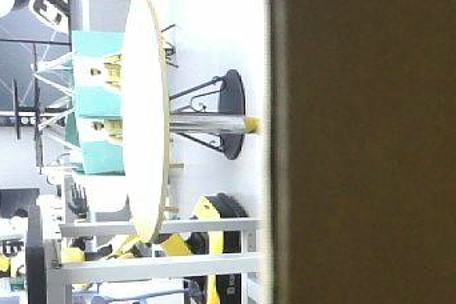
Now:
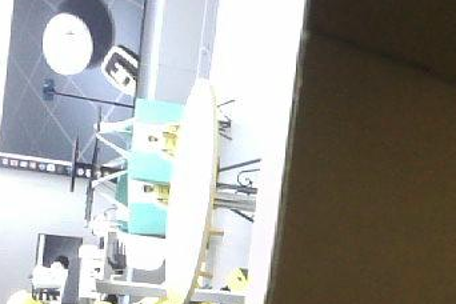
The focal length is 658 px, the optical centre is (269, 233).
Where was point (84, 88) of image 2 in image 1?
[14, 30]
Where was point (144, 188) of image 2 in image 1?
[94, 126]
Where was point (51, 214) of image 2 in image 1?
[1, 167]
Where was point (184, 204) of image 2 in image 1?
[139, 135]
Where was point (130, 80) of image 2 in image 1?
[61, 17]
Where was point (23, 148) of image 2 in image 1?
out of view
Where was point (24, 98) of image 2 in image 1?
out of view
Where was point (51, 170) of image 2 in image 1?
out of view
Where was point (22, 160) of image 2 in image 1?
out of view
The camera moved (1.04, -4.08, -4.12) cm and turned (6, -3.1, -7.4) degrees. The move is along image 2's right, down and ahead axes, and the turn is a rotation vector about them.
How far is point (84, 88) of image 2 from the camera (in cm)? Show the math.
In image 1: (14, 30)
Lens distortion: small
Corrected for the turn = (14, 30) rotated by (-6, 3.1, 7.4) degrees = (83, 79)
Disparity in y = 79 - 88 = -9 px, too small to triangulate
Depth ≈ 433.1 cm
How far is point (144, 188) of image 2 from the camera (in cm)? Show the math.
In image 1: (94, 126)
Lens distortion: small
Corrected for the turn = (94, 126) rotated by (-6, 3.1, 7.4) degrees = (144, 178)
Disparity in y = 178 - 188 = -10 px
Pixels from centre = 178 - 233 = -55 px
Depth = (focal length * move down - pixels from centre * move ahead) / disparity = (658 * (-4.08) - (-55) * (-4.12)) / (-10) = (-2684.64 - 226.6) / (-10) = -2911.24 / (-10) = 291.1 cm
